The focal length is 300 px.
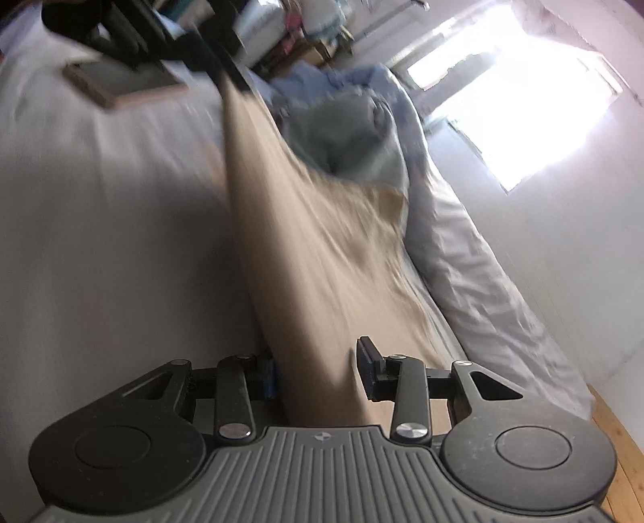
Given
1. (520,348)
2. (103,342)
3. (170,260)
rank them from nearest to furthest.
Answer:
(103,342)
(170,260)
(520,348)

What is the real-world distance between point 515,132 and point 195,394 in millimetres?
1708

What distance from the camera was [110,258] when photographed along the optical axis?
0.370 ft

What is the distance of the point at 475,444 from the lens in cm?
4.9

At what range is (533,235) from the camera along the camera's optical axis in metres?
1.15

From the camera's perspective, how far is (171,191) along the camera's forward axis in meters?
0.17

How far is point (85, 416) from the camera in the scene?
4.9 centimetres

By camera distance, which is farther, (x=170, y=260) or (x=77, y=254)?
(x=170, y=260)

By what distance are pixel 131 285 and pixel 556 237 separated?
5.101 ft

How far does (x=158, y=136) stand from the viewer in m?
0.19

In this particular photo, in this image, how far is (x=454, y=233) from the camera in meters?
0.83

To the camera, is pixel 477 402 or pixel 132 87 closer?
pixel 477 402

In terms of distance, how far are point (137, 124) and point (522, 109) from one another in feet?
5.66

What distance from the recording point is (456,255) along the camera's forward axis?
2.616 ft

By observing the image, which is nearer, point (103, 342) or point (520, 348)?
point (103, 342)

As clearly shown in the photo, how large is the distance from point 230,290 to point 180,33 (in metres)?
0.15

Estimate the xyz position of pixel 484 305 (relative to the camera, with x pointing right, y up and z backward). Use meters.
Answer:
(0.471, -0.094, -0.778)

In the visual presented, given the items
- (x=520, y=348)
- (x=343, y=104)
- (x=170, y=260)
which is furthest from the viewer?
(x=520, y=348)

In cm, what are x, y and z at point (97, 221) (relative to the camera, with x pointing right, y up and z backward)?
(-10.9, 2.5, -11.5)

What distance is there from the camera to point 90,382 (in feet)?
0.26

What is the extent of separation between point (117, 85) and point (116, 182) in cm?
11.6

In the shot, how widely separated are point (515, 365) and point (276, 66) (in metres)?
1.58

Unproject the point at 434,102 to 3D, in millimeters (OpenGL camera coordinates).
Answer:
(525, 788, -1161)
